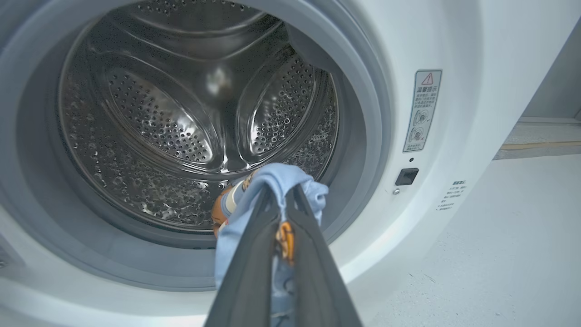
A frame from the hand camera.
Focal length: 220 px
- pixel (x=362, y=160) vs pixel (x=499, y=248), which is further away
Answer in JSON.
- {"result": "pixel (x=499, y=248)"}
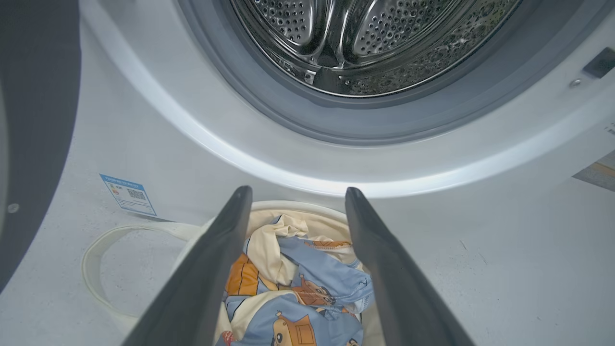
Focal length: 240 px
- the grey gasket @ (x=269, y=111) vs the steel drum @ (x=364, y=43), which is further away
Answer in JSON.
- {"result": "steel drum"}
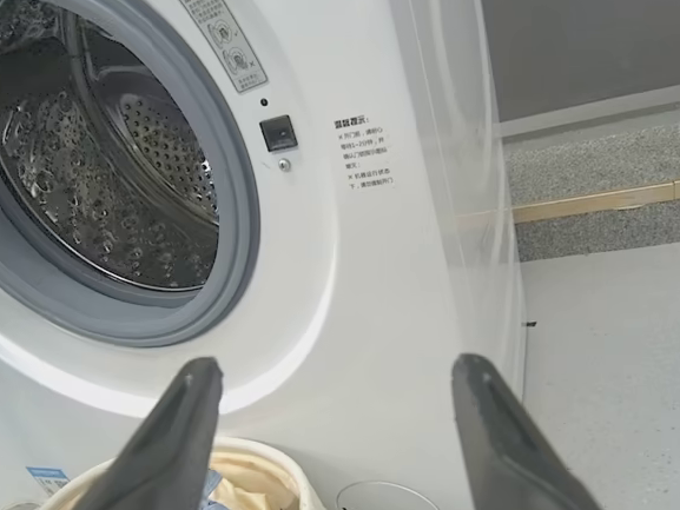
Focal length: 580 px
- pixel (x=593, y=335) vs pixel (x=431, y=65), which is further away
Answer in JSON.
- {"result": "pixel (x=593, y=335)"}
